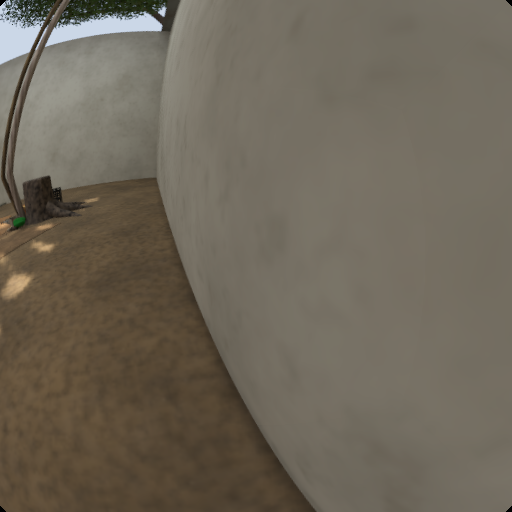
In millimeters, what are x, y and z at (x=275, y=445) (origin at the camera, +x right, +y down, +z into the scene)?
(26, 257, 212)

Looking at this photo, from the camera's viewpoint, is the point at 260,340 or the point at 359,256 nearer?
the point at 359,256

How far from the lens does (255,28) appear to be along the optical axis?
0.409 ft

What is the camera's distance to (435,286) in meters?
0.059

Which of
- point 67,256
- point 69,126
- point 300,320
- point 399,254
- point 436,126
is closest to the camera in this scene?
point 436,126

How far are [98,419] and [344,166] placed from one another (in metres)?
0.443

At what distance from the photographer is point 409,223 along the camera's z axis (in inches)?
2.64

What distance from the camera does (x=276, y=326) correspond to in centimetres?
17.2

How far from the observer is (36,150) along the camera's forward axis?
1714mm

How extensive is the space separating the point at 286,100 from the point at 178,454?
0.417m

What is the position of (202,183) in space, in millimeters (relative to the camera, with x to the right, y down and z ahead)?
(-87, -118, 329)

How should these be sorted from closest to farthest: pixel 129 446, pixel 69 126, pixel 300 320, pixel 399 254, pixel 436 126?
1. pixel 436 126
2. pixel 399 254
3. pixel 300 320
4. pixel 129 446
5. pixel 69 126

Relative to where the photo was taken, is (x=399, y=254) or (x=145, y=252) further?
(x=145, y=252)

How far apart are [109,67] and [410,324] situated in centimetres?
389.3

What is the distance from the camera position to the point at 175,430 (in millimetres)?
235

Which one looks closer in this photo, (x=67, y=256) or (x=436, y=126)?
(x=436, y=126)

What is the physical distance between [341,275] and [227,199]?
168 millimetres

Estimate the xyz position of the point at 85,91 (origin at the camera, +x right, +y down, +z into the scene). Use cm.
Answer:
(-245.3, -236.7, 174.2)

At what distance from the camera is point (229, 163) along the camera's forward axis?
217mm

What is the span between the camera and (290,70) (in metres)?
0.105

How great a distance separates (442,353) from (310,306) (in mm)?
84

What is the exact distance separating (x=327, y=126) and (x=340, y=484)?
0.268 meters

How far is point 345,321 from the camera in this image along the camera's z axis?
10.4 cm
